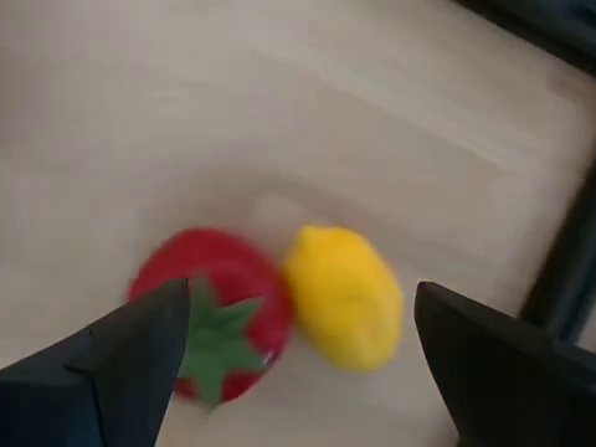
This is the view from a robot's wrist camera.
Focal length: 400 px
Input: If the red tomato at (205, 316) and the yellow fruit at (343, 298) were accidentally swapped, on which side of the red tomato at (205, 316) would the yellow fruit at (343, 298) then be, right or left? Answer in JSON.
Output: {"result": "left"}
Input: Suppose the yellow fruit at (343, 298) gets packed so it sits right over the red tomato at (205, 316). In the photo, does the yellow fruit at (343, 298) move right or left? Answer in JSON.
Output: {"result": "left"}
